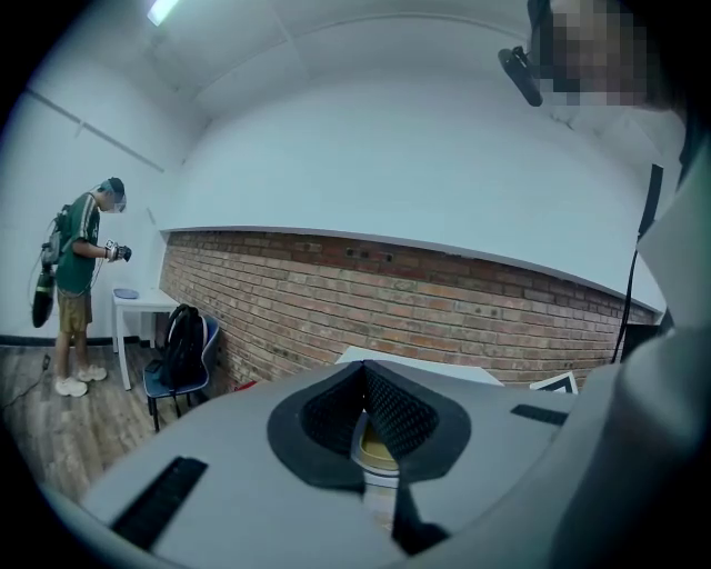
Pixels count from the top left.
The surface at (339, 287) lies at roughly 0.81 m from the camera.
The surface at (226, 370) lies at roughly 0.90 m from the camera.
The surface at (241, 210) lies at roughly 0.84 m from the camera.
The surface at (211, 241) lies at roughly 1.08 m from the camera.
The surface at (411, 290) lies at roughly 0.74 m from the camera.
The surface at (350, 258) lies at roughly 0.82 m from the camera.
